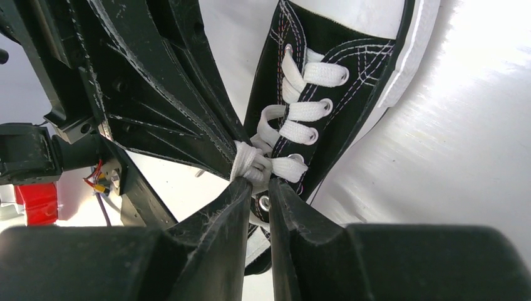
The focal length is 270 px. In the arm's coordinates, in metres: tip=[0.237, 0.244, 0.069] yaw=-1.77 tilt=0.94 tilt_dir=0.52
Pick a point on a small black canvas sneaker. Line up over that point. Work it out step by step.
Small black canvas sneaker: pixel (345, 45)
Where the gripper would land: (258, 182)
Gap right in the image ≈ 0.038 m
Gap up in the image ≈ 0.070 m
Image right, in the arm's axes = (cos(yaw), sin(yaw)) = (cos(-1.77), sin(-1.77)) = (-0.198, -0.980)
Image up, in the arm's axes = (-sin(yaw), cos(yaw)) = (0.980, -0.198)
Move = gap right · image right + gap up · image up = 0.038 · (-0.198, -0.980) + 0.070 · (0.980, -0.198) = (0.061, -0.051) m
Target = tip + move = (0.237, 0.244) + (0.061, -0.051) = (0.298, 0.193) m
Distance to move = √(0.061² + (-0.051)²) = 0.080 m
Lined up already (within 0.02 m)? 0.080 ≥ 0.02, so no
